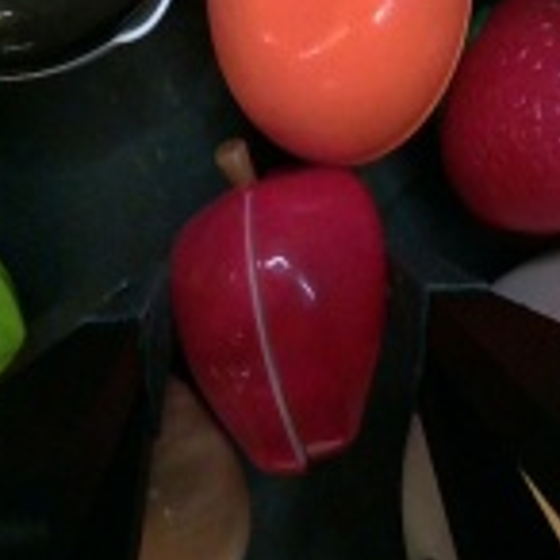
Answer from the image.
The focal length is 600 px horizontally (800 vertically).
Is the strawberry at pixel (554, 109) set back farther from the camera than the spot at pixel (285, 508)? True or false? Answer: False
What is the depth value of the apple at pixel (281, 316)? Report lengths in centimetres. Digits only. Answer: 12.6
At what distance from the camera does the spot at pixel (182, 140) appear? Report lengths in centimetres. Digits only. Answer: 16.4
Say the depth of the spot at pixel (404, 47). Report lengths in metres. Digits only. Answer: 0.119
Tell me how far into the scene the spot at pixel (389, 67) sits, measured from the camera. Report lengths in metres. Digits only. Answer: 0.120
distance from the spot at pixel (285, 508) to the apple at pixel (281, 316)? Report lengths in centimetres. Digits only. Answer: 7.2
